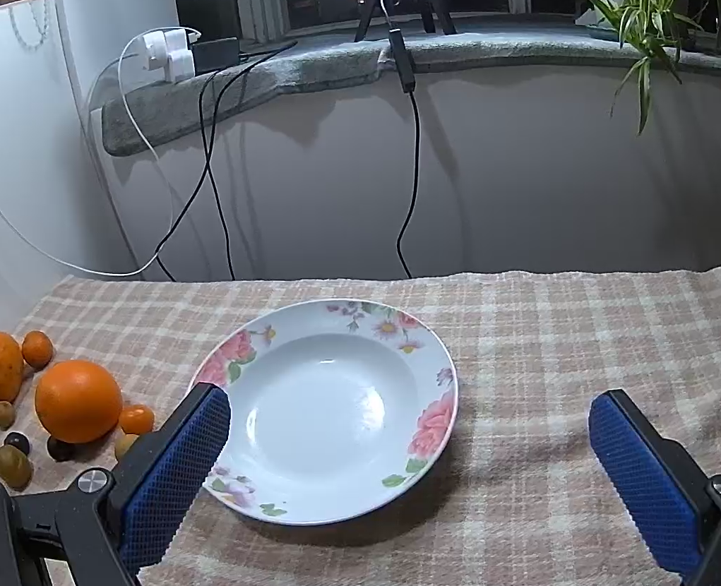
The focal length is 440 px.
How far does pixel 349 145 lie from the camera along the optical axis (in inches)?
19.33

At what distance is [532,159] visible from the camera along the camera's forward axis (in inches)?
17.79

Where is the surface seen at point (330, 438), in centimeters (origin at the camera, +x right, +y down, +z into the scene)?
(-2.1, 9.3, 26.9)

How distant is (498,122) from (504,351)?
26.7 centimetres

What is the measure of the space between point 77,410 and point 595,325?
0.40 m

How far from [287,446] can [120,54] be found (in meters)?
0.68

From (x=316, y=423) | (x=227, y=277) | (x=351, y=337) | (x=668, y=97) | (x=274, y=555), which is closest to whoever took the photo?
(x=274, y=555)

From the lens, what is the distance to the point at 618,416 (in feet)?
0.29

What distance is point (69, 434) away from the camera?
0.857ft

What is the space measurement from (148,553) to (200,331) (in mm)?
334

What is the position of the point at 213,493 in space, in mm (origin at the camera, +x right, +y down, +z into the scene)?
(-82, 110, 212)

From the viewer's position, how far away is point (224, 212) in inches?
23.05

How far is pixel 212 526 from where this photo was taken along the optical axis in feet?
0.74

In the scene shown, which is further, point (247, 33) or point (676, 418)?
point (247, 33)

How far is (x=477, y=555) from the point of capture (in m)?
0.19

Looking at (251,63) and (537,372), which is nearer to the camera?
(537,372)

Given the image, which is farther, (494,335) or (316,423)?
(494,335)

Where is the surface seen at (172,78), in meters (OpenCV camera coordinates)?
(-0.250, -0.270, 0.475)

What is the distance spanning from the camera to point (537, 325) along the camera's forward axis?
1.055 feet

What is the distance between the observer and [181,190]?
578 mm

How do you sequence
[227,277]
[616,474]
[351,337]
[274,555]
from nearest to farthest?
[616,474], [274,555], [351,337], [227,277]

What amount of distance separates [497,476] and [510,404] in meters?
0.06

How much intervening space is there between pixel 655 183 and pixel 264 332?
470mm
